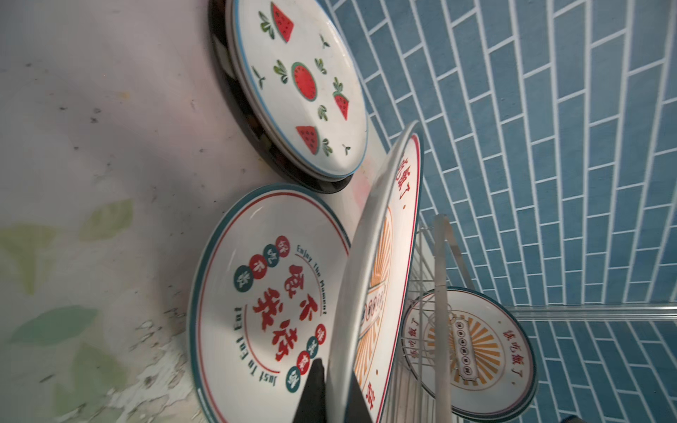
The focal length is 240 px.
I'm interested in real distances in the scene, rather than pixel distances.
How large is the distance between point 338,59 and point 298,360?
353mm

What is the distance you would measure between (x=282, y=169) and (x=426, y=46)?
15.42 inches

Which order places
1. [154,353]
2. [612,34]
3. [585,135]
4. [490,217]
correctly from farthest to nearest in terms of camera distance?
[490,217], [585,135], [612,34], [154,353]

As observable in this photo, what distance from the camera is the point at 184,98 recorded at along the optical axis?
18.6 centimetres

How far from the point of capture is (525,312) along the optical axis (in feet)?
2.60

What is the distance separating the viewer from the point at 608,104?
0.40m

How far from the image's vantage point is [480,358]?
1.178ft

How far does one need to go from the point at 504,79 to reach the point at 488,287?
61.2 centimetres

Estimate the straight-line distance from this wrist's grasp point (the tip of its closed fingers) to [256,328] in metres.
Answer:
0.10

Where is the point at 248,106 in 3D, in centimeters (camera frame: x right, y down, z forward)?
(-6.8, -9.7, 19.9)

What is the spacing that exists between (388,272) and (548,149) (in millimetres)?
514

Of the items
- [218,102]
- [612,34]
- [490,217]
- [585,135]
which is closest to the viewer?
[218,102]

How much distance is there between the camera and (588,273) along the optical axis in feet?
2.09

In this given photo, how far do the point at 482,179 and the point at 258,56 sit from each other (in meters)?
0.54

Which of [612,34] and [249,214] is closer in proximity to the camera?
[249,214]

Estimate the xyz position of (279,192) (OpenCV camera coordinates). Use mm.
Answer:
(-43, -31, 203)

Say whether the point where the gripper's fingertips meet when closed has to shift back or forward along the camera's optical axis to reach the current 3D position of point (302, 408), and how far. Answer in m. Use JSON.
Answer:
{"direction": "back", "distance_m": 0.027}

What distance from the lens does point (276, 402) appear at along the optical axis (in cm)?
18.5

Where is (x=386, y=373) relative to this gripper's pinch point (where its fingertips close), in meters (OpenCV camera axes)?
(0.046, 0.055, 0.094)

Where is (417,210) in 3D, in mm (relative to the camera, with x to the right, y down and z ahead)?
(75, -16, 201)

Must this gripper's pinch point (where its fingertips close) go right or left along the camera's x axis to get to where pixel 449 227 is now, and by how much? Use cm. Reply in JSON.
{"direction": "right", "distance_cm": 19.8}

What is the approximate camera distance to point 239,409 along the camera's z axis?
155 mm

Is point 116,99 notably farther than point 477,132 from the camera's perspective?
No

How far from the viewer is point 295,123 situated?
0.816 feet

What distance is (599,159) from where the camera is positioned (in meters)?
0.46

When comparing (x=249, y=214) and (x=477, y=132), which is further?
(x=477, y=132)

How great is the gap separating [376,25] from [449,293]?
468mm
